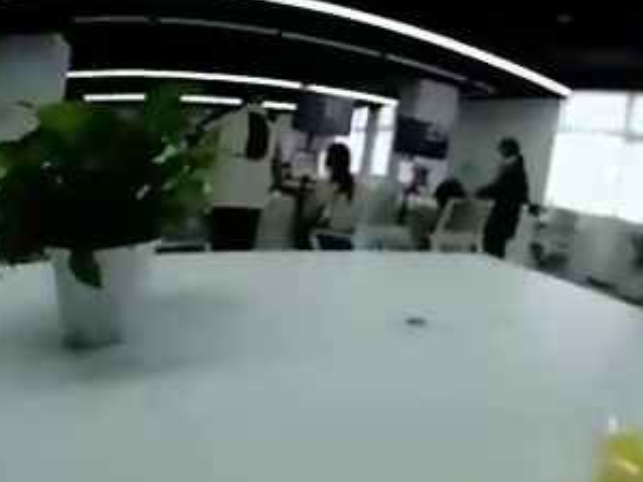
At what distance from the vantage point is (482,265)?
4.120 feet

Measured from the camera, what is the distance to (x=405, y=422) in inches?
16.08

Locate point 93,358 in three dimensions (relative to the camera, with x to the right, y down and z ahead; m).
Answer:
(-0.279, 0.122, 0.482)

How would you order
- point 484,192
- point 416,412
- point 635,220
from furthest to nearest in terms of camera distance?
point 635,220 > point 484,192 > point 416,412

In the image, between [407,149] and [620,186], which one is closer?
[407,149]

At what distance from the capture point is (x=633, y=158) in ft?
13.53

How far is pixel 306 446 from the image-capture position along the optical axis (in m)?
0.36

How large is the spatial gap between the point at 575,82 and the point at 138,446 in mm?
5897

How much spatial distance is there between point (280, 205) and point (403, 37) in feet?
10.58

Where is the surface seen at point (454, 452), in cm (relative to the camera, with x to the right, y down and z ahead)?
(11.2, 18.7, 35.7)

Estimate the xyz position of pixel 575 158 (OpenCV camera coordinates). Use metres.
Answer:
(2.970, -1.096, 4.822)

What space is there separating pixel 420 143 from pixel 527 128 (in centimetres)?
257.2

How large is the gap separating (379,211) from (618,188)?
319.3cm

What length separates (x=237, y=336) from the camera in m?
0.59

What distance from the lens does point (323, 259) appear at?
3.666ft

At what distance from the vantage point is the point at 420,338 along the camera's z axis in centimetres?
63.5

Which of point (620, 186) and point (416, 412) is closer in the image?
point (416, 412)

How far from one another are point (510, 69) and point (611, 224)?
2067 millimetres

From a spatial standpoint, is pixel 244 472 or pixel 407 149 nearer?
pixel 244 472

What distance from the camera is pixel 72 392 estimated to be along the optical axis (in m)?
0.40

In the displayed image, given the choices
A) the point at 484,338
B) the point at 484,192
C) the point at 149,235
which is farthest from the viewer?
the point at 484,192

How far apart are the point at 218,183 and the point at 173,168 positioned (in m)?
2.26

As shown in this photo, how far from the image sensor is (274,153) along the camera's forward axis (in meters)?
2.87
